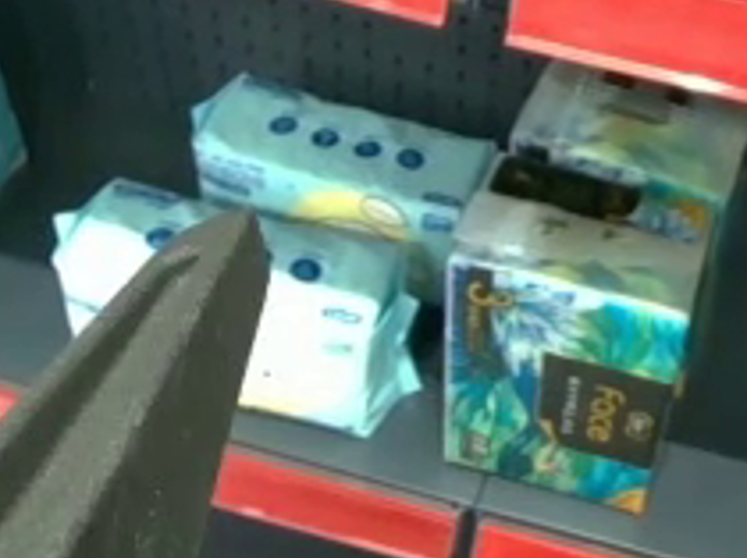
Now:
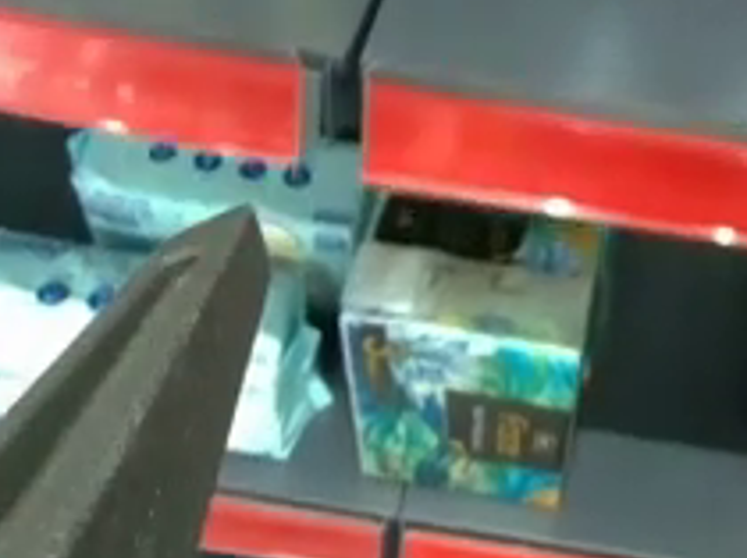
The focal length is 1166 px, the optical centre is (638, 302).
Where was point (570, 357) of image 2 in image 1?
[678, 321]
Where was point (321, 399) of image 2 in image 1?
[409, 382]
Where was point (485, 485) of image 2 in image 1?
[569, 479]
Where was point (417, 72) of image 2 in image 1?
out of view
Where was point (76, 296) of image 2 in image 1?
hidden
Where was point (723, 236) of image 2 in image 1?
out of view
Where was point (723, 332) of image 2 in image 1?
out of view
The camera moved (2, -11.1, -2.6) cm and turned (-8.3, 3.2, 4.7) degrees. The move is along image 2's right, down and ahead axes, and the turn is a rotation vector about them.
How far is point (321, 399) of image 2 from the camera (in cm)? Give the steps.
Match in image 1: (409, 382)
Lens distortion: small
With the camera's turn undone = (409, 382) rotated by (8.3, -3.2, -4.7) degrees = (341, 234)
Disparity in y = 234 − 399 = -165 px
Pixels from centre = 234 − 302 = -68 px
Depth = (focal length × move down − pixels from centre × move ahead) / disparity = (1166 × (-11.1) − (-68) × (-2.6)) / (-165) = (-12942.6 − 176.8) / (-165) = -13119.4 / (-165) = 79.5 cm
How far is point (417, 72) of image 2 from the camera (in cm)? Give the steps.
Match in image 1: out of view, so can't triangulate
Estimated depth ≈ 43.5 cm
